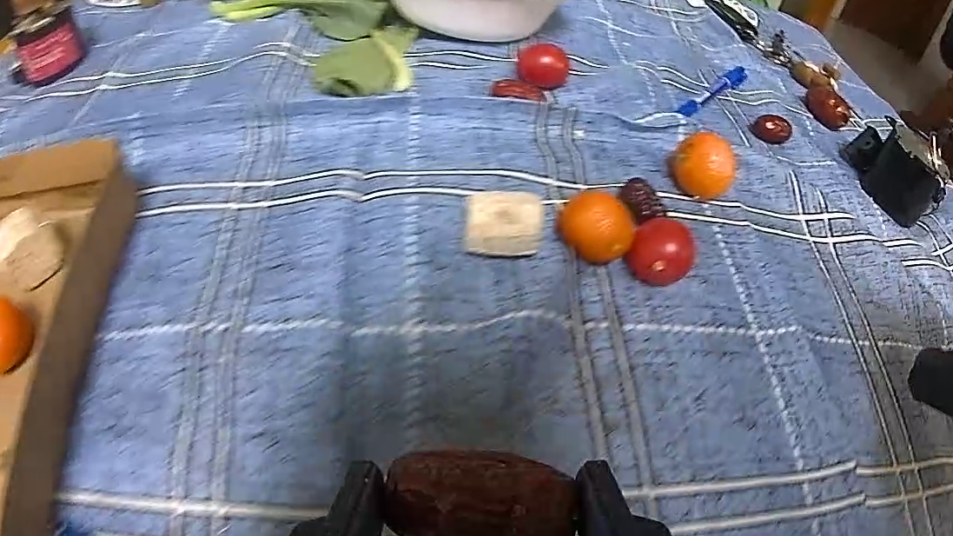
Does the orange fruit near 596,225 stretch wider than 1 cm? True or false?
true
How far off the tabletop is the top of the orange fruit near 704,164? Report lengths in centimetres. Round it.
approx. 3 cm
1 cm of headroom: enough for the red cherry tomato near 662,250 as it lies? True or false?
false
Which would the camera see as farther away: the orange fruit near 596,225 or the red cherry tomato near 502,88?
the red cherry tomato
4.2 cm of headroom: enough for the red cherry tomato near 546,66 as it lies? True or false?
true
